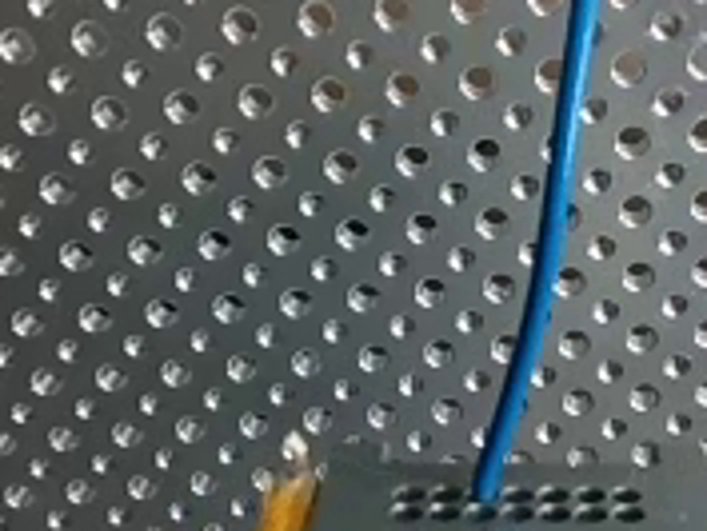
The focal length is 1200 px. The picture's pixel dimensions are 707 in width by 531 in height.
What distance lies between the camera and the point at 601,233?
334 millimetres

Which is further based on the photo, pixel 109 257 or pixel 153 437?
pixel 153 437

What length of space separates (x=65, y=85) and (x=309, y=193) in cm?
7.0

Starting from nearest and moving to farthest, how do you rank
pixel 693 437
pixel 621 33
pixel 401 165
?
pixel 621 33
pixel 401 165
pixel 693 437

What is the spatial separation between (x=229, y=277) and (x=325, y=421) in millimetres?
55

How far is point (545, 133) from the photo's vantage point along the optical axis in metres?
0.324

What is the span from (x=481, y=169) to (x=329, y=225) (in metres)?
0.046

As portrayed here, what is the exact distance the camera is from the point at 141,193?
1.143ft

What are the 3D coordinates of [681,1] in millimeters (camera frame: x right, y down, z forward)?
(84, -68, 306)

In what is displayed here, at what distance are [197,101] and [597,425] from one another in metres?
0.149

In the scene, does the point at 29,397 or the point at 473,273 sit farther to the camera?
the point at 29,397

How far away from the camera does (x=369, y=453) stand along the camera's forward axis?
0.373m

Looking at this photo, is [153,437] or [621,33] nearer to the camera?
[621,33]

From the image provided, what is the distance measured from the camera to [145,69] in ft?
1.096

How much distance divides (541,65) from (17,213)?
0.153 metres

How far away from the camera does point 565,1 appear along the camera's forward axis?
310mm

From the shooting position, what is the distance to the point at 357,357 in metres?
0.360

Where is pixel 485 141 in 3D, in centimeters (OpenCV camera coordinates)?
(3.6, -3.4, 33.2)

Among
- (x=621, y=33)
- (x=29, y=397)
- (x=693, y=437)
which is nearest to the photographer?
(x=621, y=33)

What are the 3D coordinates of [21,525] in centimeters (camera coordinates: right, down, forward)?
(-10.7, 8.4, 40.1)

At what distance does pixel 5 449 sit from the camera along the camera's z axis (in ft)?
1.284

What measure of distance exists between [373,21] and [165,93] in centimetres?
6.0

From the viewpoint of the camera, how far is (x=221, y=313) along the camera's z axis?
1.188 ft
